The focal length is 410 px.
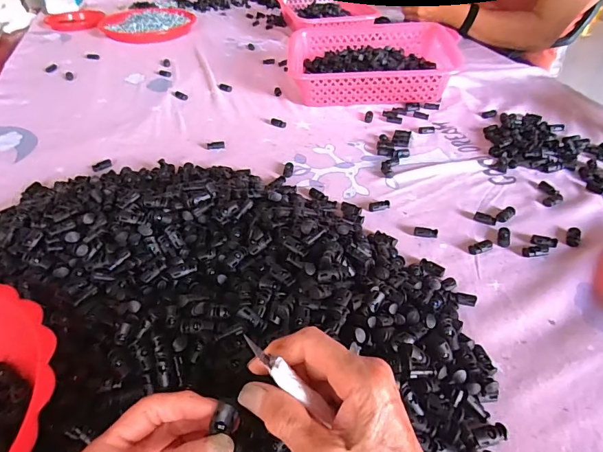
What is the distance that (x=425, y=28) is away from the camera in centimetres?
83.6

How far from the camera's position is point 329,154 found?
64.2 centimetres

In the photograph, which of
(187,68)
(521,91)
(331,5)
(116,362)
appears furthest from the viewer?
(331,5)

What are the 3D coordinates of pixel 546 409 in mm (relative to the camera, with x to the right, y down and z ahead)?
(202, 151, 336)

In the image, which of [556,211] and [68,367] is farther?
[556,211]

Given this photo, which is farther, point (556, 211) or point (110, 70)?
point (110, 70)

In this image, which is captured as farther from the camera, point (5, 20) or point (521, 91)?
point (5, 20)

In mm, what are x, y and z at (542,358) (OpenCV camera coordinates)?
(218, 120, 368)

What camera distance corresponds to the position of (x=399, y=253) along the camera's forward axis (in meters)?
0.468

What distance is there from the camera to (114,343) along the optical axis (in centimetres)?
34.1

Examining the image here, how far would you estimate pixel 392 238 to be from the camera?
485mm

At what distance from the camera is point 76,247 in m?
0.405

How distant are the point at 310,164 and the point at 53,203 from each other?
341 millimetres

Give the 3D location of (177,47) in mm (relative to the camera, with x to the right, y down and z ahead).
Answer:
(-306, -443, 1009)

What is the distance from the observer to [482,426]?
1.052 feet

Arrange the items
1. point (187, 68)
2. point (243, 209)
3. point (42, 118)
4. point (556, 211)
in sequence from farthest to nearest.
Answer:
1. point (187, 68)
2. point (42, 118)
3. point (556, 211)
4. point (243, 209)

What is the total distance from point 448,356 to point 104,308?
12.00 inches

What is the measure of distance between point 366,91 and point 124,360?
0.600 metres

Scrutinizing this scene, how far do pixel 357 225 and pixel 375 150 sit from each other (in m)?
0.195

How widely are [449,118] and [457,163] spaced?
0.151 metres

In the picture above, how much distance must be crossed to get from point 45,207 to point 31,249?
0.069 metres

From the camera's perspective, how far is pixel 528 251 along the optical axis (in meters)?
0.472

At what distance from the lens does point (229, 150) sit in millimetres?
642
